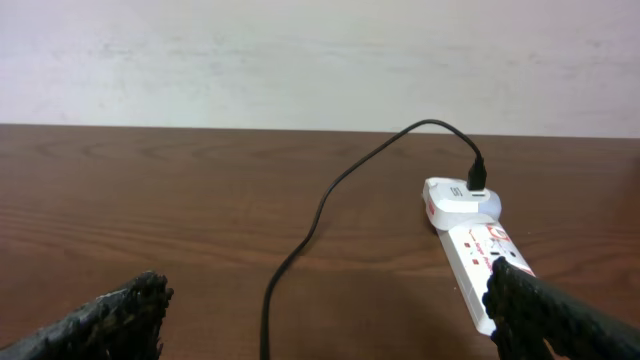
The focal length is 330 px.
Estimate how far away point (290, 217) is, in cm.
39.3
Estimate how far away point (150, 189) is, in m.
0.446
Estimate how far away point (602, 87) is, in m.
0.555
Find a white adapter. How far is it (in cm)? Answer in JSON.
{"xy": [463, 210], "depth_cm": 32.5}
